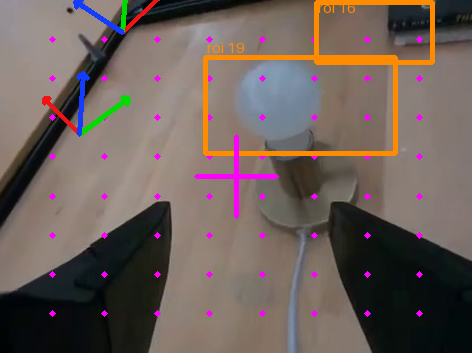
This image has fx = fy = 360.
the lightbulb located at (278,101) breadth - 5.7 centimetres.
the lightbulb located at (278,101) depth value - 24.1 centimetres.
